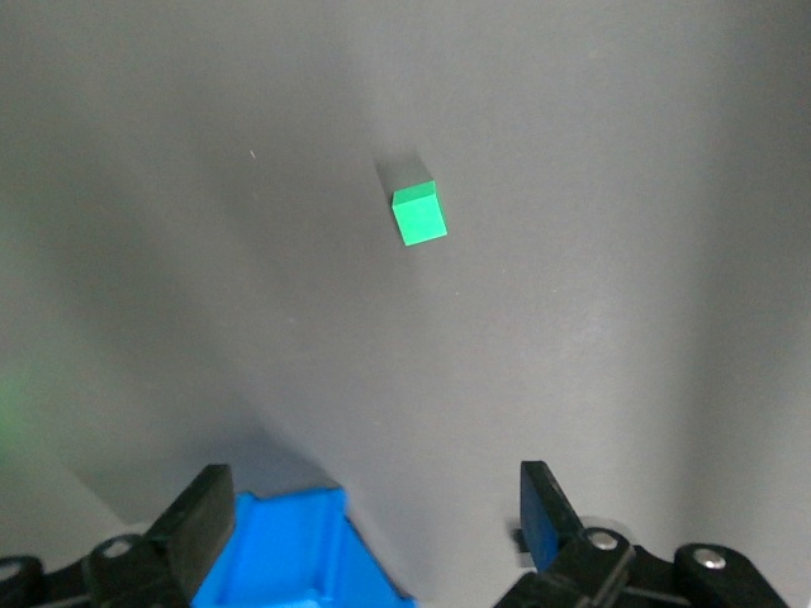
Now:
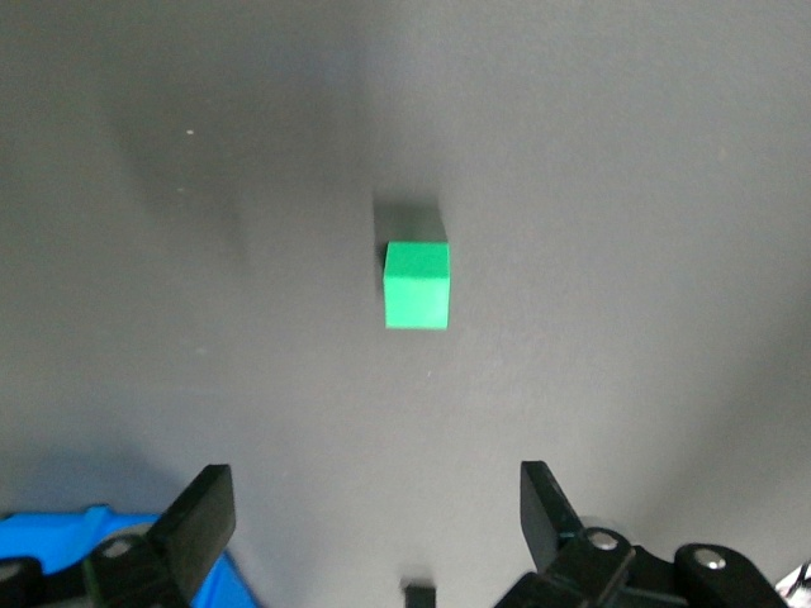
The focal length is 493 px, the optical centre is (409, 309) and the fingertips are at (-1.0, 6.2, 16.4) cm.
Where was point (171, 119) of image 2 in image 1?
[239, 148]
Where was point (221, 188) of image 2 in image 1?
[278, 186]
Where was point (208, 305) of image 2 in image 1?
[288, 279]
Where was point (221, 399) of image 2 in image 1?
[314, 360]
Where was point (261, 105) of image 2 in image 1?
[288, 122]
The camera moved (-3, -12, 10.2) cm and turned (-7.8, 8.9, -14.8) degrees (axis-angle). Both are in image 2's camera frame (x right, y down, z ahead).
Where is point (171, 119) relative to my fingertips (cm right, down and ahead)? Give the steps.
Match in image 1: (239, 148)
Lens distortion: small
Corrected for the turn = (239, 148) rotated by (7.8, -8.9, 14.8) degrees = (198, 2)
Shift in y = 2 - 119 = -117 px
Pixels from centre = 2 - 309 = -307 px
Depth = (focal length · move down - pixels from centre · move ahead) / shift = (493 · (-12) - (-307) · 10.2) / (-117) = (-5916 - (-3131.4)) / (-117) = -2784.6 / (-117) = 23.8 cm
Right of the camera ≈ -11.6 cm
Down from the camera ≈ -9.3 cm
From the fingertips = (right, down, depth) - fingertips = (-11.6, -9.3, 23.8) - (-1.0, 6.2, 16.4) = (-10.6, -15.5, 7.4) cm
Is that point where the fingertips would close? no
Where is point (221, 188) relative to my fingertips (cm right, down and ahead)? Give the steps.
Match in image 1: (278, 186)
Lens distortion: small
Corrected for the turn = (278, 186) rotated by (7.8, -8.9, 14.8) degrees = (233, 60)
Shift in y = 60 - 188 = -128 px
Pixels from centre = 60 - 309 = -249 px
Depth = (focal length · move down - pixels from centre · move ahead) / shift = (493 · (-12) - (-249) · 10.2) / (-128) = (-5916 - (-2539.8)) / (-128) = -3376.2 / (-128) = 26.4 cm
Right of the camera ≈ -10.2 cm
Down from the camera ≈ -6.6 cm
From the fingertips = (right, down, depth) - fingertips = (-10.2, -6.6, 26.4) - (-1.0, 6.2, 16.4) = (-9.2, -12.8, 10.0) cm
Is that point where the fingertips would close? no
